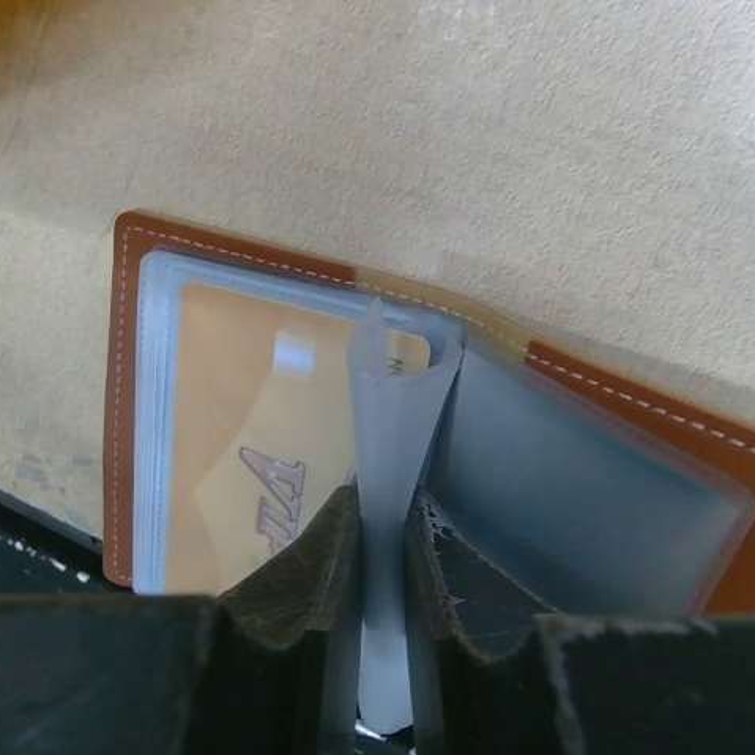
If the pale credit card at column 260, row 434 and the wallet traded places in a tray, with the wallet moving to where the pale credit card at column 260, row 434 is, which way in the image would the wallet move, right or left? left
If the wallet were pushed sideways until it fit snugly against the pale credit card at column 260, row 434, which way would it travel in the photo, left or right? left
